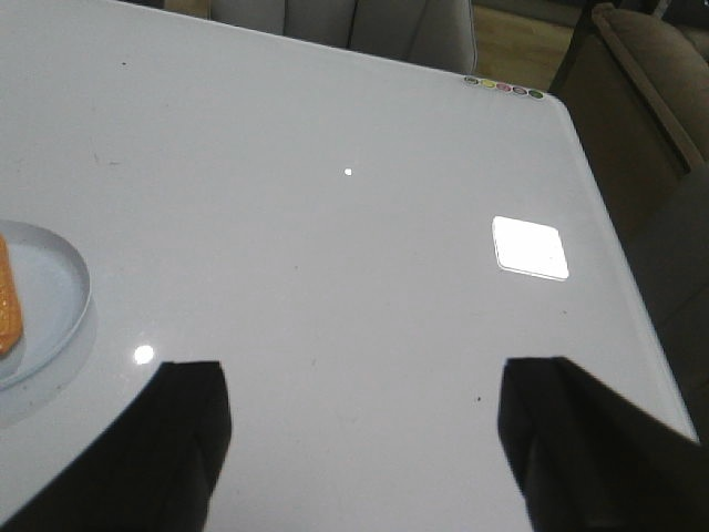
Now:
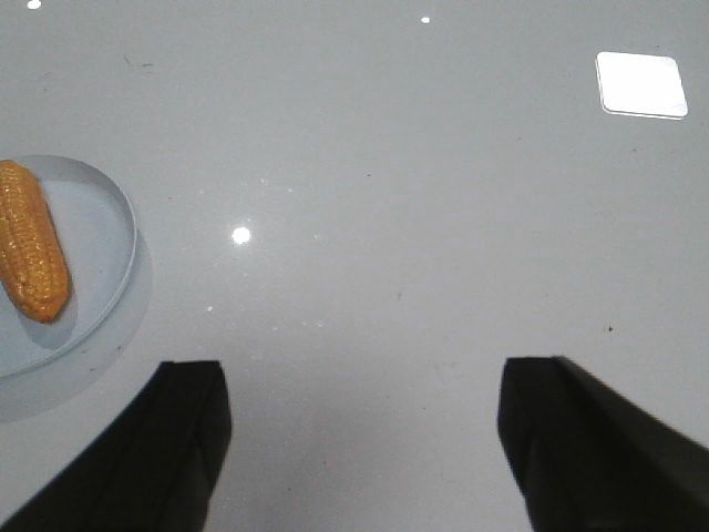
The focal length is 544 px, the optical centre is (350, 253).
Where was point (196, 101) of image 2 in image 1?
[155, 196]
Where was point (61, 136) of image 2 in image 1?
[29, 209]
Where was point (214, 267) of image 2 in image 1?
[154, 327]
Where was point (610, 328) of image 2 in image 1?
[479, 398]
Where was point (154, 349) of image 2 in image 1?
[91, 390]
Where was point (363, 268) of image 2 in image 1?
[284, 339]
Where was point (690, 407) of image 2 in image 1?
hidden
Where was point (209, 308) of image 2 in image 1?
[145, 361]
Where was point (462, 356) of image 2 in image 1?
[359, 414]
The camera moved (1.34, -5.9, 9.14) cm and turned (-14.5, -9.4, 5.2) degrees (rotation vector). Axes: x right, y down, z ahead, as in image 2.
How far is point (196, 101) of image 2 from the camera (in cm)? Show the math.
In image 1: (155, 196)
Lens distortion: small
Without the rotation = (155, 196) rotated by (14.5, 9.4, -5.2) degrees = (233, 70)
Shift in x = 233 - 196 = 37 px
Pixels from centre = 233 - 350 = -117 px
Depth = (focal length · move right - pixels from centre · move ahead) / shift = (544 · 1.34 - (-117) · 9.14) / 37 = (728.96 - (-1069.38)) / 37 = 1798.34 / 37 = 48.6 cm
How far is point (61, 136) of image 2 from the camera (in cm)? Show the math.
In image 1: (29, 209)
Lens distortion: small
Without the rotation = (29, 209) rotated by (14.5, 9.4, -5.2) degrees = (120, 99)
Shift in x = 120 - 61 = 59 px
Pixels from centre = 120 - 350 = -230 px
Depth = (focal length · move right - pixels from centre · move ahead) / shift = (544 · 1.34 - (-230) · 9.14) / 59 = (728.96 - (-2102.2)) / 59 = 2831.16 / 59 = 48.0 cm
